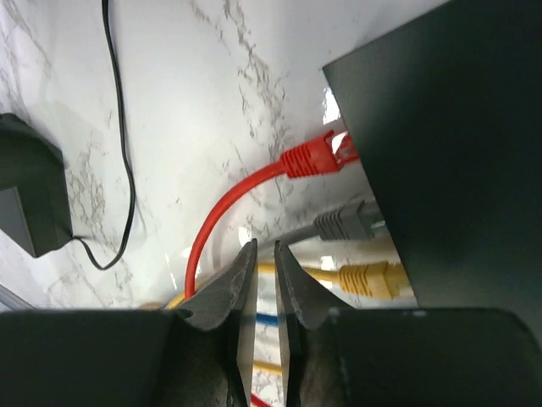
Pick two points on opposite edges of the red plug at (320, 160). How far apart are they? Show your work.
True size ≈ 1.3 cm
Opposite edges: (311, 140), (326, 173)
Size in the image = √((326 − 311)² + (173 − 140)²) = 36 px
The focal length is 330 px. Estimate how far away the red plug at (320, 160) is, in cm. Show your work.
Distance = focal length × true size ÷ size in the image = 330 × 1.3 ÷ 36 = 11.9 cm
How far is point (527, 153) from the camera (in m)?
0.077
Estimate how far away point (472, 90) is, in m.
0.076
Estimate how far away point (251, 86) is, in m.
0.135
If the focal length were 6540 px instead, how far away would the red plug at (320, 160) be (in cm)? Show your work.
Distance = focal length × true size ÷ size in the image = 6540 × 1.3 ÷ 36 = 236.2 cm
